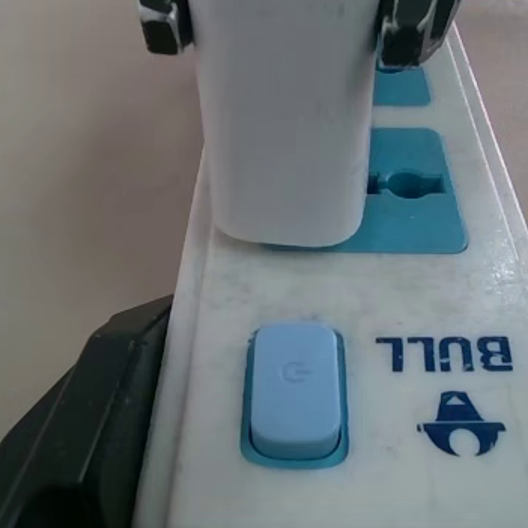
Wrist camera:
> If paint floods the photo upward from the bottom, does the white charger stay clear of it longer than the blue switch?
yes
> If the photo is rotated 90 degrees clockwise, which ends up farther left: the white charger or the blue switch?
the blue switch
